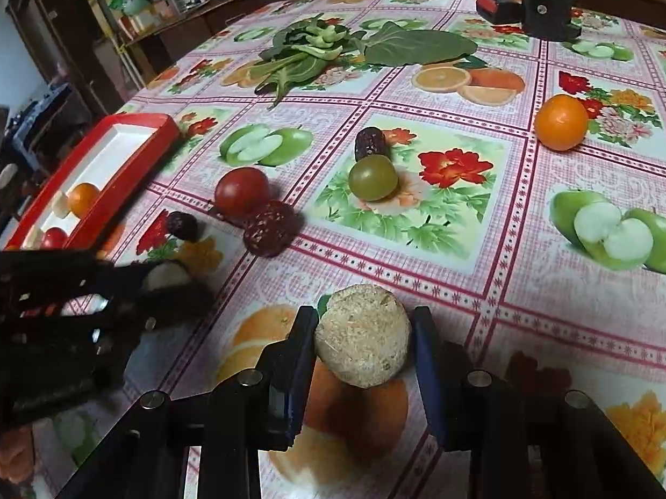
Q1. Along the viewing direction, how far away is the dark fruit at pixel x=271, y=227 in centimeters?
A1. roughly 16.0 centimetres

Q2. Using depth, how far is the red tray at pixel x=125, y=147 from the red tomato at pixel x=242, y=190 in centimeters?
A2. roughly 26.7 centimetres

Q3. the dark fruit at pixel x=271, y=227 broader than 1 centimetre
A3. yep

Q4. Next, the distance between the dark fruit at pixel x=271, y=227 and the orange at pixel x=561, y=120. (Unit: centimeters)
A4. roughly 16.7 centimetres

